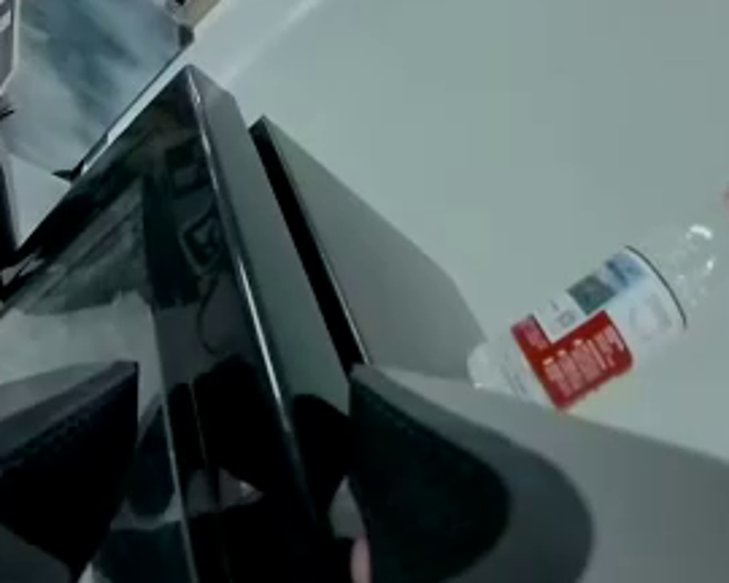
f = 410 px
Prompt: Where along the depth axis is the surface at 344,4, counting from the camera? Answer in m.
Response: 1.06 m.

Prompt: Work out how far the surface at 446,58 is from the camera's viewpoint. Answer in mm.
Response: 859 mm.

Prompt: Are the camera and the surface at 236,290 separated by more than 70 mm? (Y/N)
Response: Y.

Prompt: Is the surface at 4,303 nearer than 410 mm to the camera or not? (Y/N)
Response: Y.

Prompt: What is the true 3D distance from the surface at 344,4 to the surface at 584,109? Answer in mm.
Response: 795 mm.

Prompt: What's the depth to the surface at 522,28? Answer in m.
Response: 0.78 m.

